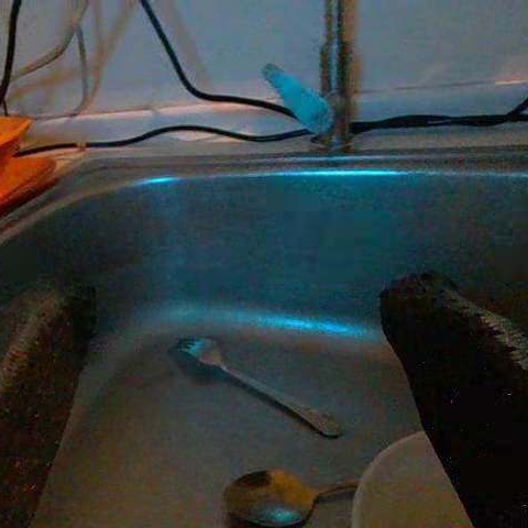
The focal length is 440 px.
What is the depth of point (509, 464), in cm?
6.3
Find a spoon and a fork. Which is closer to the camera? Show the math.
Spoon: at (274, 496), depth ≈ 31.8 cm
Fork: at (209, 353), depth ≈ 44.2 cm
Compare the depths: 31.8 < 44.2
Closer: spoon
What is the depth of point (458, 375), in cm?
7.4
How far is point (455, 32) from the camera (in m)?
0.374
